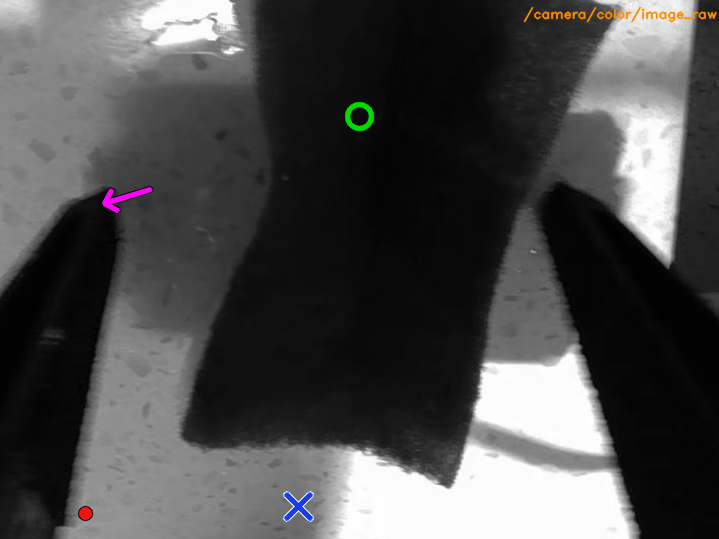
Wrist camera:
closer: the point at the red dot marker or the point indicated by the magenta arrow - the point indicated by the magenta arrow
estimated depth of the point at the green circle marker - 107 mm
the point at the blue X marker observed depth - 174 mm
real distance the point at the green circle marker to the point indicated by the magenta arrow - 45 mm
